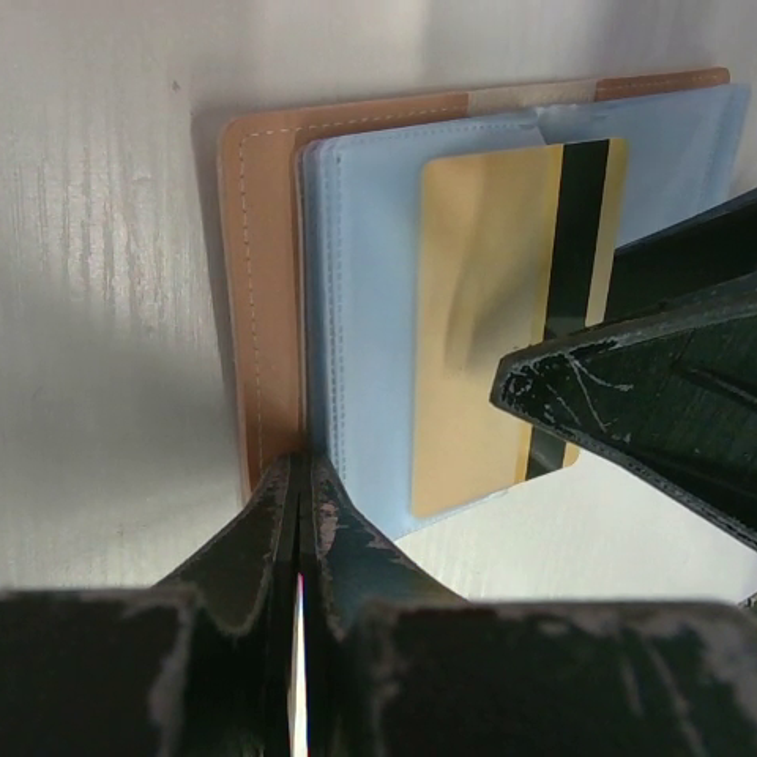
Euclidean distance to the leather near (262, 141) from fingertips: 6.8 centimetres
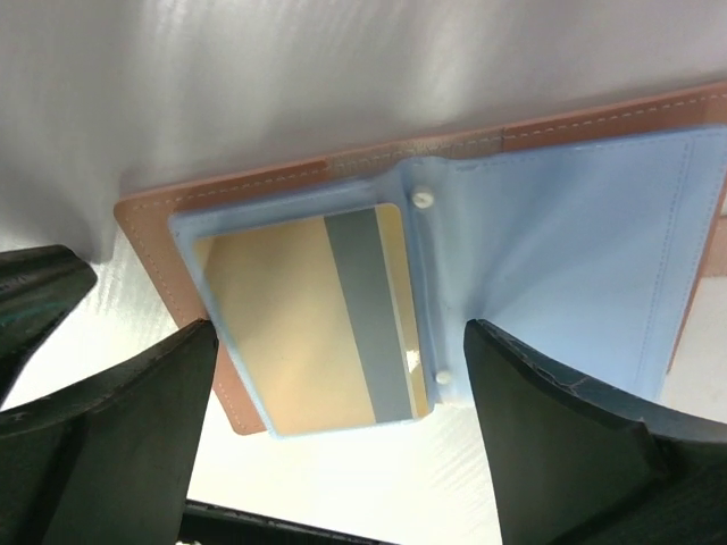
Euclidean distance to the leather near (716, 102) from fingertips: 11.3 centimetres
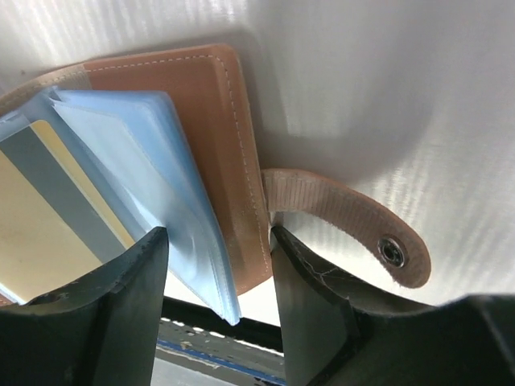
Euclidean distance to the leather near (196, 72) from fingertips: 7.3 centimetres
